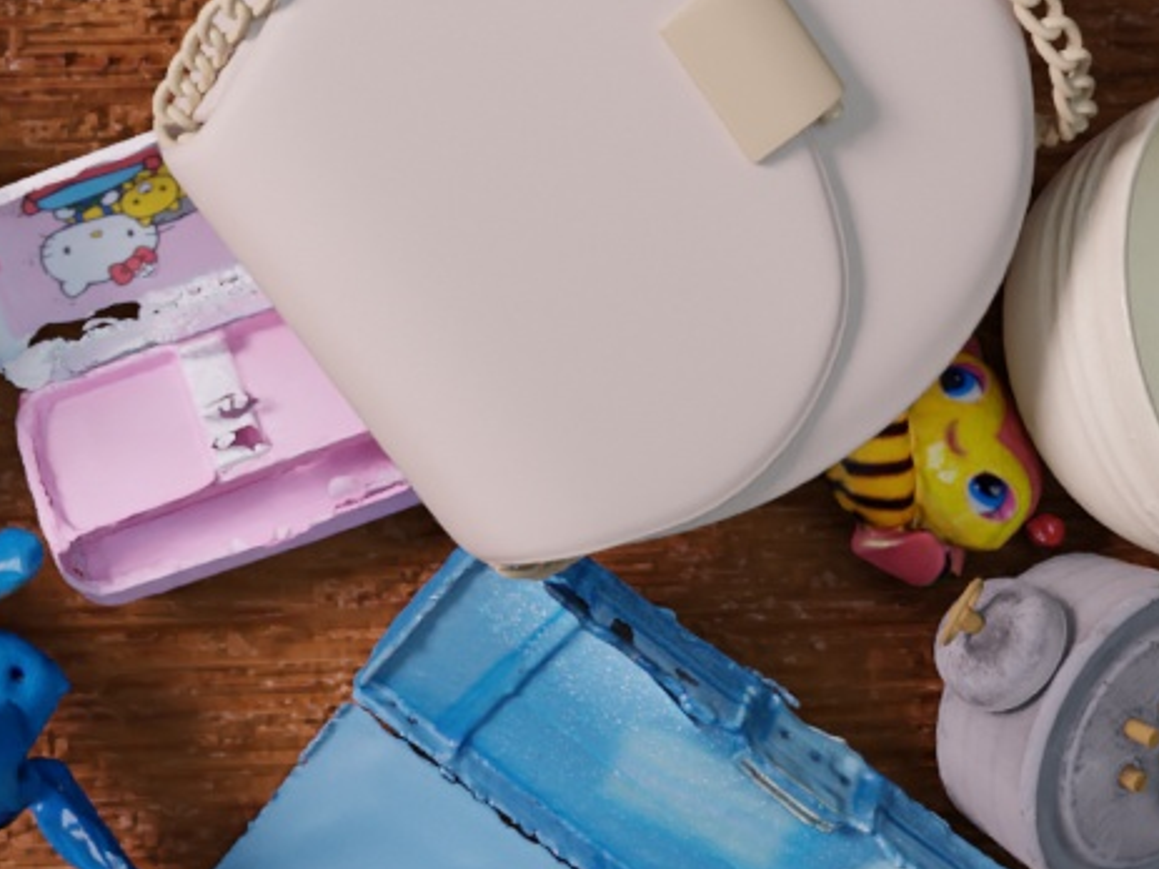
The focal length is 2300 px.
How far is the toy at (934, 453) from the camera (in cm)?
70.1
